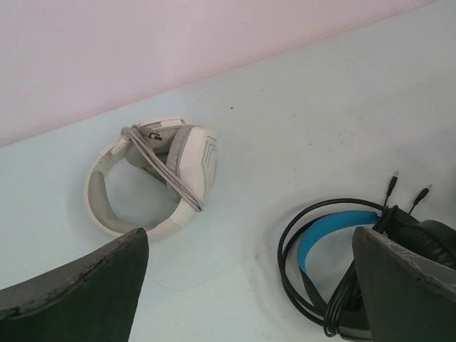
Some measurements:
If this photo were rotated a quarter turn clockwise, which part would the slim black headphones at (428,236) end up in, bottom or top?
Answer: bottom
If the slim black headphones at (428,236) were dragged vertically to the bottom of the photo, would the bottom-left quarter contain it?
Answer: no
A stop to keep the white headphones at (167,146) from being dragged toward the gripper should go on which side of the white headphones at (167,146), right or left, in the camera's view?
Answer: right
